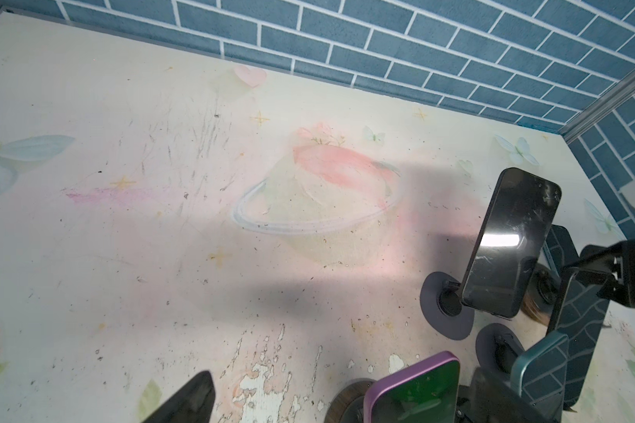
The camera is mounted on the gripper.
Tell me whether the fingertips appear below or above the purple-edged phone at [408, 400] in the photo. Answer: The fingertips appear above the purple-edged phone at [408, 400] in the photo.
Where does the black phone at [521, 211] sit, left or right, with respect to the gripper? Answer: It's right for the black phone at [521, 211].
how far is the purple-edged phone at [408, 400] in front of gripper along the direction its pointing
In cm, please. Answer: Around 3.8cm forward.
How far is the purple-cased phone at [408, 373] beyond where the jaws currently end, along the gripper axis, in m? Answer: It's 0.044m.
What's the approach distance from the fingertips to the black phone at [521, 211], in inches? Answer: 7.6in along the approach axis.
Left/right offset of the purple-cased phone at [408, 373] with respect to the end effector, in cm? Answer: Approximately 4.3cm to the right.
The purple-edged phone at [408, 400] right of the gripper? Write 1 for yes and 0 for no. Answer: 1
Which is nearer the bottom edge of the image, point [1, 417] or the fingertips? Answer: Point [1, 417] is closer to the bottom edge than the fingertips.
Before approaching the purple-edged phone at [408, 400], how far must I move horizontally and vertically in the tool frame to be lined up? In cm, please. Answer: The gripper should go 4.3cm to the right and 7.2cm down.
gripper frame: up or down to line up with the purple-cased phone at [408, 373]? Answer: In the gripper frame, pointing straight at the purple-cased phone at [408, 373] requires the gripper to move down.
